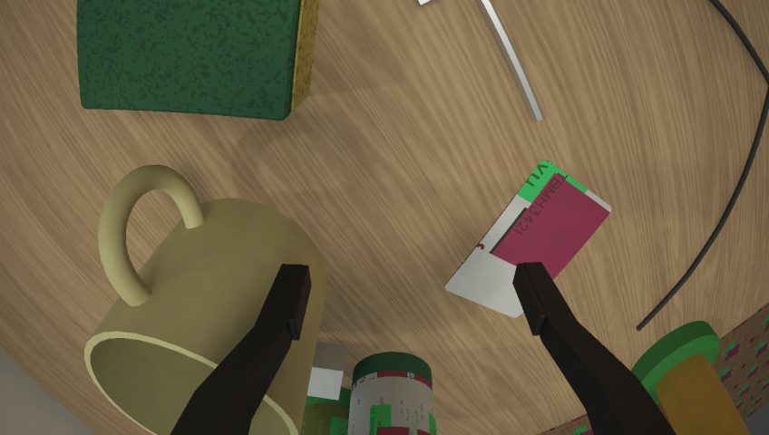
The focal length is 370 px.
Q1. in gripper frame, up/down to pixel (381, 148)? In centimeters, please. No need to be exact. Use a full sentence.
A1. The vertical component of pixel (381, 148)'s offset from the gripper axis, in the wrist image, is 3 centimetres up.

Q2. Looking at the image, is the mug situated on the gripper's left or right? Use a full sentence.
A2. To grasp the mug, the jaws have to slide left.

Q3. lateral delta fingertips to pixel (111, 417)
In centimeters, please. No need to be exact. Use a full sentence.
A3. To line the gripper up with pixel (111, 417), it needs to move 34 centimetres left.

Q4. Is the hex key inside 4 centimetres of the manipulator's finger tips?
A4. No.

Q5. How far forward of the tool tip is the card, along the tool axis? In centimeters, please. No need to be exact. Use a full sentence.
A5. Ignoring sideways offset, the card is ahead of the fingertips along the gripper's axis by 5 centimetres.

Q6. Could you tell me how far to the left or right the card is from the fingers? In centimeters, please. No need to be exact. Use a full sentence.
A6. Compared with the fingertips, the card sits off to the side by 6 centimetres right.

